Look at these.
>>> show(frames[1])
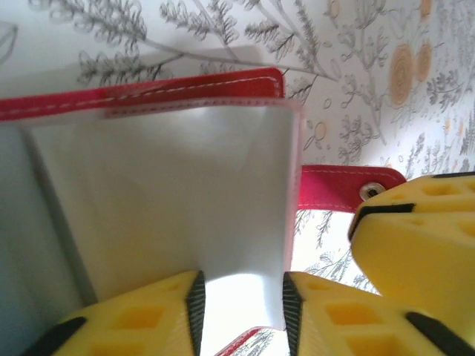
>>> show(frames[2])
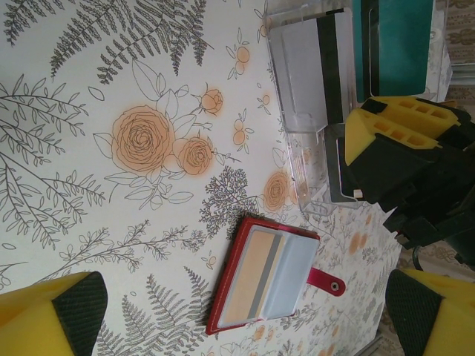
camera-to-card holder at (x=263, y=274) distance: 28 centimetres.
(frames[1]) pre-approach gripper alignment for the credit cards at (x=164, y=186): Left 2 centimetres and up 3 centimetres.
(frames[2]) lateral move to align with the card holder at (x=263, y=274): Right 2 centimetres.
